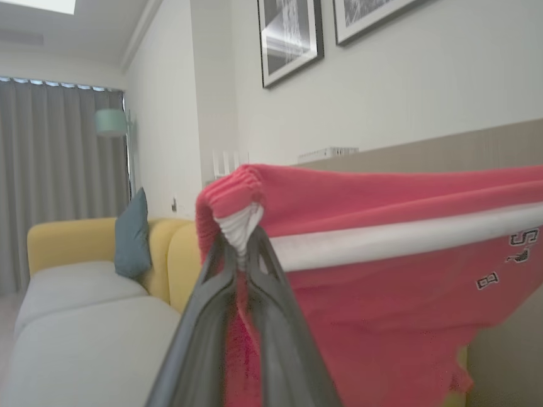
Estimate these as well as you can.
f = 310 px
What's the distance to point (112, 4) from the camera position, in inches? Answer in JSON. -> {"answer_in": 91.4}
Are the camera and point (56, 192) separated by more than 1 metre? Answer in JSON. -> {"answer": true}
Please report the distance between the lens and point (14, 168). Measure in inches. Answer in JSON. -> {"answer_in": 105.6}
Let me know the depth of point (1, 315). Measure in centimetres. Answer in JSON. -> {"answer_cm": 203.0}
